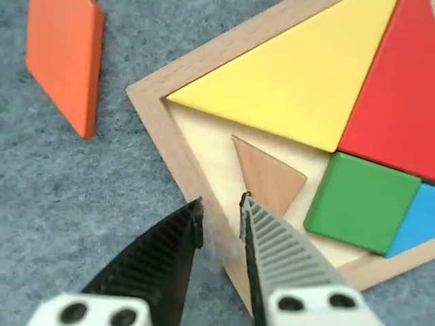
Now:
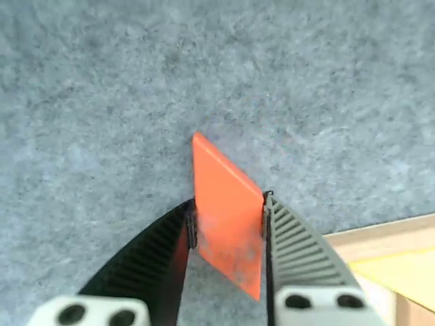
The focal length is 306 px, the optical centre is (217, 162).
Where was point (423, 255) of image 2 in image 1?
[242, 60]
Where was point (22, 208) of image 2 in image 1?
out of view
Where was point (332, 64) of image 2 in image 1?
out of view
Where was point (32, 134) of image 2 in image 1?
out of view
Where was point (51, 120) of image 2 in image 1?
out of view
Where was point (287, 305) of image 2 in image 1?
on the gripper
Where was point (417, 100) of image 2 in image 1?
out of view
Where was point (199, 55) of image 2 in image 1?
out of view
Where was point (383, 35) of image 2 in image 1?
out of view
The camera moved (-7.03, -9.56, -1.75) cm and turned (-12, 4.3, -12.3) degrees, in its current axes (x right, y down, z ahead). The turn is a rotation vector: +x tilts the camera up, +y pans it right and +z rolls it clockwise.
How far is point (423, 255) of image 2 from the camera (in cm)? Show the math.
In image 1: (242, 60)
Lens distortion: small
Without the rotation = (242, 60) rotated by (12, -4.3, 12.3) degrees = (251, -10)
Shift in y = -10 - 255 = -265 px
Pixels from centre = -10 - 162 = -172 px
Depth = (focal length * move down - pixels from centre * move ahead) / shift = (306 * (-9.56) - (-172) * (-1.75)) / (-265) = (-2925.36 - 301) / (-265) = -3226.36 / (-265) = 12.2 cm
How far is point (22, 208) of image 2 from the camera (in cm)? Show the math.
In image 1: out of view, so can't triangulate
Depth by eye ≈ 12.6 cm
